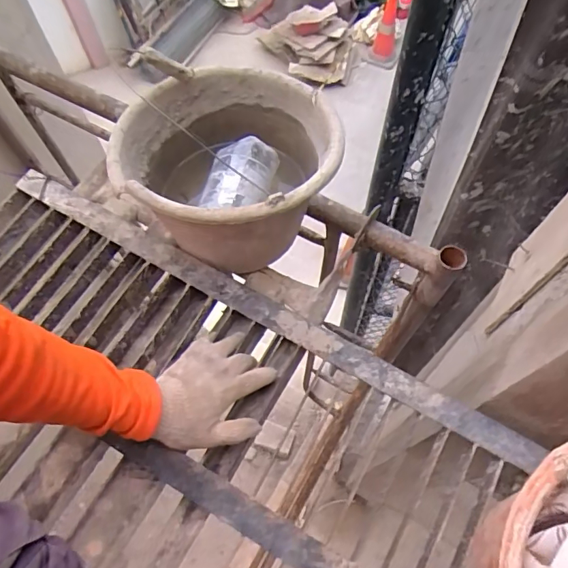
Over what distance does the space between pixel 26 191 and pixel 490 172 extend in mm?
973

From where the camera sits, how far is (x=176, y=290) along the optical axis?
69.8 centimetres

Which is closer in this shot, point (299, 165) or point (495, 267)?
point (299, 165)

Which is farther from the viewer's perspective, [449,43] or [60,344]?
[449,43]

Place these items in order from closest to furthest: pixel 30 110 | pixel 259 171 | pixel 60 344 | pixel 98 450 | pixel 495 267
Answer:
pixel 60 344 → pixel 98 450 → pixel 259 171 → pixel 30 110 → pixel 495 267

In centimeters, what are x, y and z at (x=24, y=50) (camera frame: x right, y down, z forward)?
(-69.6, -62.6, 125.7)

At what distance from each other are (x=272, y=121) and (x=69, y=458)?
55.5 cm

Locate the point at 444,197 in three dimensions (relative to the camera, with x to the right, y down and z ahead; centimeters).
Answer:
(43.6, -23.4, 127.2)

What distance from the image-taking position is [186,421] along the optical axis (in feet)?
1.83

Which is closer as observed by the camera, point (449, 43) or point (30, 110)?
point (449, 43)

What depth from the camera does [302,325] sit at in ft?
2.11

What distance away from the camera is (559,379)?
20.37 inches

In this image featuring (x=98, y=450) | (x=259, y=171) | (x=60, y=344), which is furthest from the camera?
(x=259, y=171)

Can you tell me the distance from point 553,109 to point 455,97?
219mm

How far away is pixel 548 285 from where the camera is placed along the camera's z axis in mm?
659

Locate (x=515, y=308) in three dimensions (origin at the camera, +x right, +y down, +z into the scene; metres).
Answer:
(0.373, 0.039, 0.753)

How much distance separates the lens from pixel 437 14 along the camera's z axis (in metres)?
0.97

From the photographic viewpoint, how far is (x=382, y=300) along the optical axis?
7.187ft

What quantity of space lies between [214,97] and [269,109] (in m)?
0.08

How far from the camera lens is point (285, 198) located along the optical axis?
0.55 m

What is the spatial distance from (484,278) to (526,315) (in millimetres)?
765

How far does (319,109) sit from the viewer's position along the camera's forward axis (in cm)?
65.4

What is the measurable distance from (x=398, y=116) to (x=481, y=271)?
0.54m
